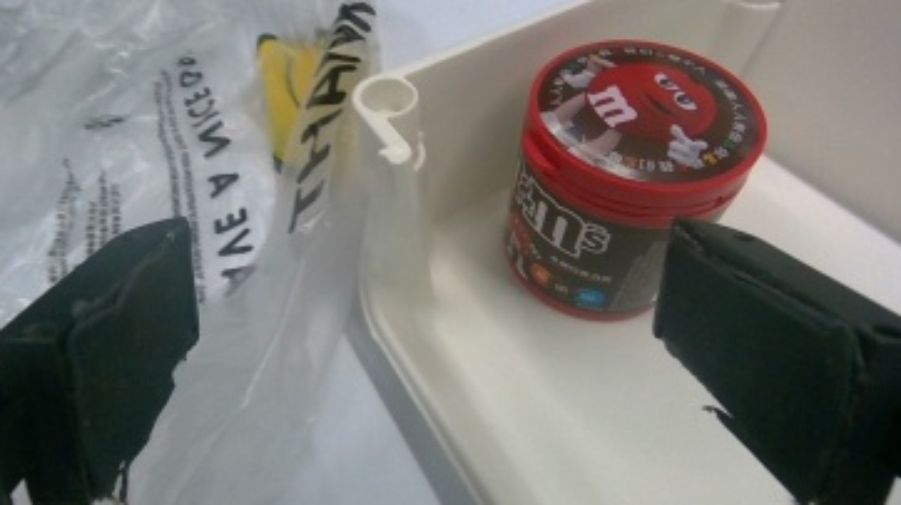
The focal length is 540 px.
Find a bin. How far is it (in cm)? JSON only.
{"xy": [401, 110], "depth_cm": 16.2}
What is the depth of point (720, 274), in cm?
8.0
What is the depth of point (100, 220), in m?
0.232
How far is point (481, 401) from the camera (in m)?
0.178
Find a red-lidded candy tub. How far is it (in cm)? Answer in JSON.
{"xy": [633, 180], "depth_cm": 13.9}
